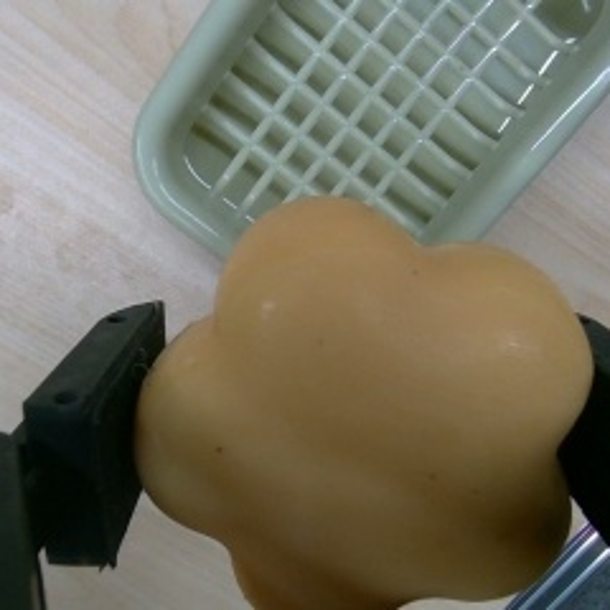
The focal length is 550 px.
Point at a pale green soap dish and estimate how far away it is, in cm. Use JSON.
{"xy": [415, 108], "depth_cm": 15.8}
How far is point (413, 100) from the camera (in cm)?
15.7
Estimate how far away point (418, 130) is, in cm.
16.0
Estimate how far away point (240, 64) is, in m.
0.153
